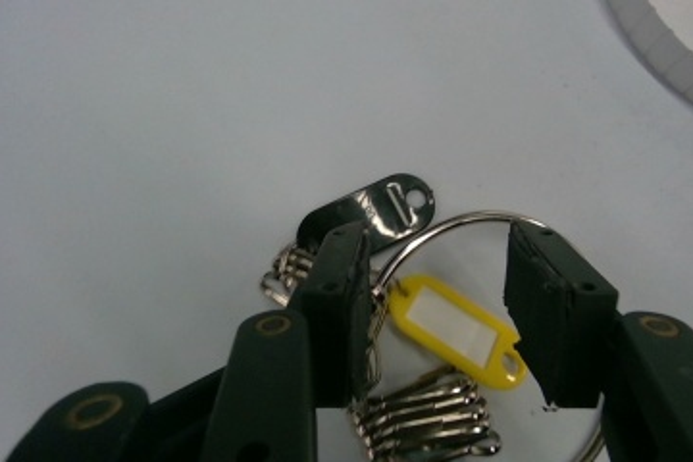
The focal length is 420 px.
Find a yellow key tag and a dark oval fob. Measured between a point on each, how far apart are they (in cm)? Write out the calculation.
Yellow key tag: at (459, 328), depth ≈ 13.1 cm
Dark oval fob: at (376, 214), depth ≈ 14.0 cm
Difference across the image ≈ 4.5 cm
Depth difference = 14.0 - 13.1 = 0.9 cm
Distance = sqrt(difference across the image^2 + depth difference^2) = sqrt(4.5^2 + 0.9^2) = 4.6 cm
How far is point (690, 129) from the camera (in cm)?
15.3
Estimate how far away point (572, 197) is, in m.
0.146
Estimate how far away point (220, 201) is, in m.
0.142
